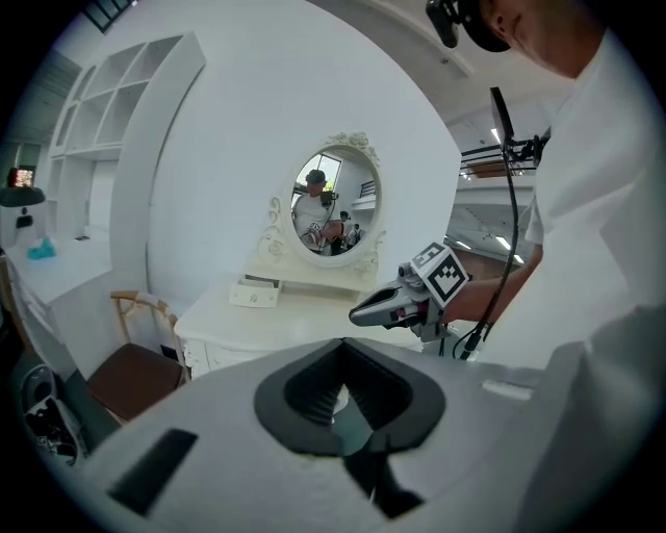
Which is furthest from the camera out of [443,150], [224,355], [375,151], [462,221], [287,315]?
[462,221]

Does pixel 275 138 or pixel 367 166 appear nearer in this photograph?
pixel 275 138

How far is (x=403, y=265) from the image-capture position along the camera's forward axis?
0.267 meters

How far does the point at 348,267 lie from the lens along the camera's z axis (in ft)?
2.904

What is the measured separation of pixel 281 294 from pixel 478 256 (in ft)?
20.934

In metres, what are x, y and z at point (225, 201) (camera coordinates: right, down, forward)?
(-0.535, -0.309, 0.626)

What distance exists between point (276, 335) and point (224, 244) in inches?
21.72

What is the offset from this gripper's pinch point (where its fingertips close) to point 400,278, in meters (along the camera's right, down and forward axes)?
(0.106, -0.031, 0.164)

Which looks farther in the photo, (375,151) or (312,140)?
(375,151)

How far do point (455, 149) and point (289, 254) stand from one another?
1571mm

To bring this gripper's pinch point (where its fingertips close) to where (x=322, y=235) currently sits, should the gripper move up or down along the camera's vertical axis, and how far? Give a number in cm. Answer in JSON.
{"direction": "up", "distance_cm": 21.4}

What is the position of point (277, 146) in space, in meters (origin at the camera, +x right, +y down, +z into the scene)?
(-0.286, -0.572, 0.614)

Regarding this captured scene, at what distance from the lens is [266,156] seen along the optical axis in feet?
2.022

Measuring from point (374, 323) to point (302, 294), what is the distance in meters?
0.574

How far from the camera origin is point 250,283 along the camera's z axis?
2.002ft

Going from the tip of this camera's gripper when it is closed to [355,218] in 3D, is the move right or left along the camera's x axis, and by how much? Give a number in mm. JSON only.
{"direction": "right", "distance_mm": 95}

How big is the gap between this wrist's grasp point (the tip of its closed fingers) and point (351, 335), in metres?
0.485

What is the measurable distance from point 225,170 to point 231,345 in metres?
0.749

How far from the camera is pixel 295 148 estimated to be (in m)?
0.638

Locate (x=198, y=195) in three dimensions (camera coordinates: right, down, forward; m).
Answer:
(-0.674, -0.344, 0.575)

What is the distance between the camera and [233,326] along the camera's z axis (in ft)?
1.348

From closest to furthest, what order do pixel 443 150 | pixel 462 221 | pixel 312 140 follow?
pixel 312 140 → pixel 443 150 → pixel 462 221

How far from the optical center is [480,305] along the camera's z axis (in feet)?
0.682

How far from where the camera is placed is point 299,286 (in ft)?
2.634

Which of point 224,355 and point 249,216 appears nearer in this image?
point 224,355

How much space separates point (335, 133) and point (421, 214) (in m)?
0.756

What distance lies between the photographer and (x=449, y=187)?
40.48 inches
